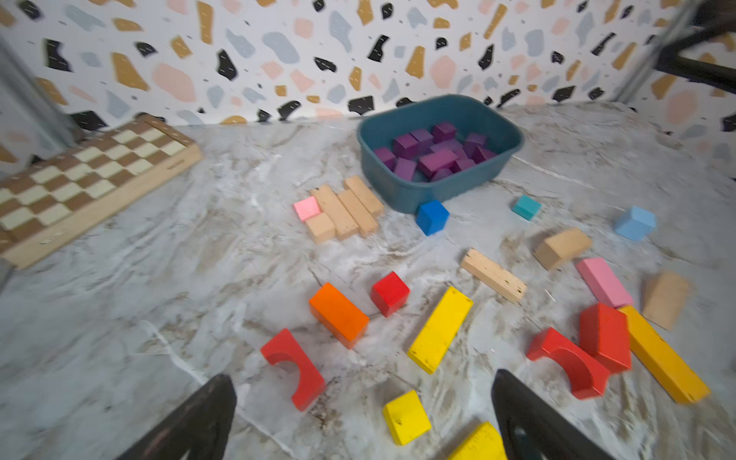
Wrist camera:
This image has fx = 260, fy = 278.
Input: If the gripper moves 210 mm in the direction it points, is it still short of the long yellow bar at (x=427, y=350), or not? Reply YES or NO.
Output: NO
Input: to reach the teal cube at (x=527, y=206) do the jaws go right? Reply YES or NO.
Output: YES
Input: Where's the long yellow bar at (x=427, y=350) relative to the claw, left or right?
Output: right
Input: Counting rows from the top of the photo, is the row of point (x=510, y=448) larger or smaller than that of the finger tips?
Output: larger
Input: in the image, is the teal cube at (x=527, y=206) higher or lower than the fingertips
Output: higher
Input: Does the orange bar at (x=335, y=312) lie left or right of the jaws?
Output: left
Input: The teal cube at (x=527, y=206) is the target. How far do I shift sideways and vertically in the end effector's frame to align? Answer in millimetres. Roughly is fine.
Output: 238 to the right / 44 down
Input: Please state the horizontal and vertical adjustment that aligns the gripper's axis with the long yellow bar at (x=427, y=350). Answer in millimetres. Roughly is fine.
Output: 62 to the right / 114 down
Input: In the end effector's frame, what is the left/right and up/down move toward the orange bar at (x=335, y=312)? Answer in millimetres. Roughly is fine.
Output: 27 to the left / 85 down
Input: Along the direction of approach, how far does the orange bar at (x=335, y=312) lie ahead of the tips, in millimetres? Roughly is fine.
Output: 130
